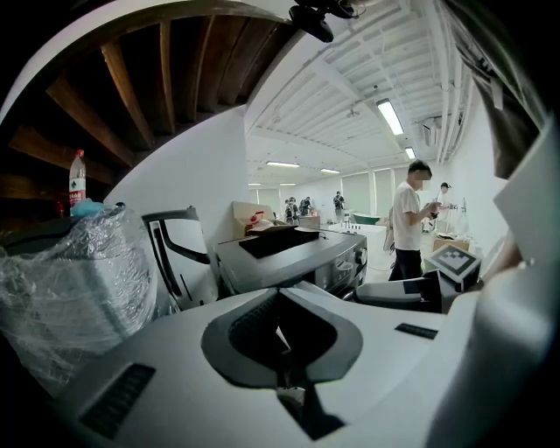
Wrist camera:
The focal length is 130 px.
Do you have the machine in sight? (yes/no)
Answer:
yes
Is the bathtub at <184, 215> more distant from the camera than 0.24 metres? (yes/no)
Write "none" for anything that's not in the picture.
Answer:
none
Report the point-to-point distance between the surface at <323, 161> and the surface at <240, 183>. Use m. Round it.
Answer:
3.9 metres
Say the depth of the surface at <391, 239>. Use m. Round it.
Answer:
1.7 metres
